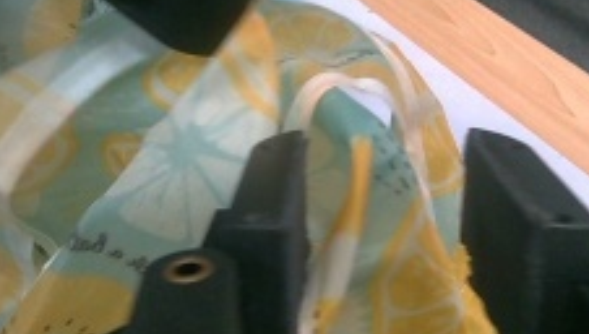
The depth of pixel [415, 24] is 19 inches.
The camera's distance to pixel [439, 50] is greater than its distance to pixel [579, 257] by 16 inches.
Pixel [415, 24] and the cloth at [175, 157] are 16 inches apart.
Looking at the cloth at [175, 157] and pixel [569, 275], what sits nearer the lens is pixel [569, 275].
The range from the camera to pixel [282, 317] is 3 inches.
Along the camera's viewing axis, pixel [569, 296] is 3 inches out.
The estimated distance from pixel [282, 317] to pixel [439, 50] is 17 inches.
